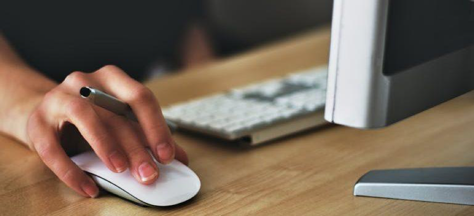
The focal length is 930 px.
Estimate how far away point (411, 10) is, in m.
0.617
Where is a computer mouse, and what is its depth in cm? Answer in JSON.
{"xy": [138, 192], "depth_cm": 66.8}
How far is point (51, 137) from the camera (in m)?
0.719
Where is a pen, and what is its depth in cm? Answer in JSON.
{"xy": [113, 104], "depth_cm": 70.2}
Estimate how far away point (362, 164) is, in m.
0.757
